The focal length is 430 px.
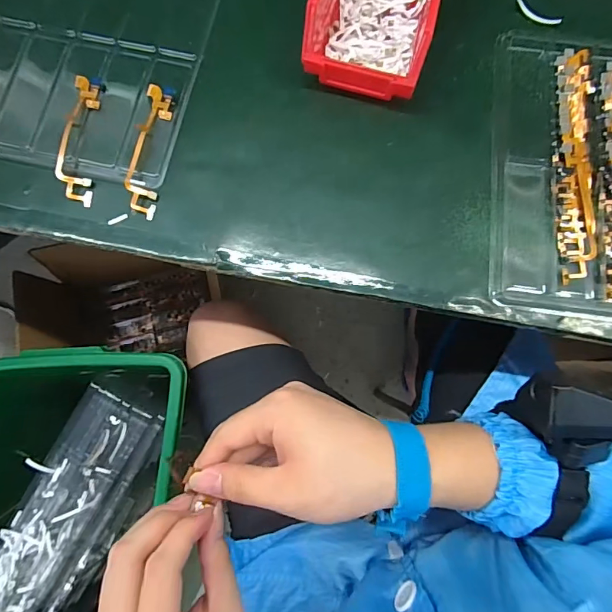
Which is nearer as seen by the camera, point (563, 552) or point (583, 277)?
point (563, 552)

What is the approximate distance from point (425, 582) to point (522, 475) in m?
0.106

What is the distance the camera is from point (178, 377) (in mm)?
507

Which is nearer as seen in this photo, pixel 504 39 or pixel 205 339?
pixel 504 39

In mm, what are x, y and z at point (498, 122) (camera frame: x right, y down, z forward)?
(184, -176, 398)

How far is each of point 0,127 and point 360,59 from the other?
353mm

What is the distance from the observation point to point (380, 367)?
3.501ft

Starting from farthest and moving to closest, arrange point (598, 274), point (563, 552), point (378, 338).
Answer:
point (378, 338)
point (598, 274)
point (563, 552)

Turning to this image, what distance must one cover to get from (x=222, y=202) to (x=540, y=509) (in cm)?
32.6

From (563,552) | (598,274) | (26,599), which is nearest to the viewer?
(563,552)

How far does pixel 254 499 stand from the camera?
245 mm

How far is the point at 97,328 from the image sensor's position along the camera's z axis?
94.4 centimetres

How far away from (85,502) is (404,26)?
62.8 centimetres

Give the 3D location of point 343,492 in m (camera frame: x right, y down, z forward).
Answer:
(0.020, 0.100, 0.238)

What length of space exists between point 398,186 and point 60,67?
351 millimetres

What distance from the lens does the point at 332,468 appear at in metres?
0.239

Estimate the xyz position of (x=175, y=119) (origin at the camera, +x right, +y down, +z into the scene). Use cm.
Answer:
(-12.4, -17.8, 39.8)

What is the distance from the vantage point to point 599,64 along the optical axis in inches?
16.03

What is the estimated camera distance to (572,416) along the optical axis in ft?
0.803

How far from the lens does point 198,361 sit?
1.739 feet

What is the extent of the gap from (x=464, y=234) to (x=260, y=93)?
23.4cm

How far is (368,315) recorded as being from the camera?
3.542 feet

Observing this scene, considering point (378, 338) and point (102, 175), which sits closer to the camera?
point (102, 175)
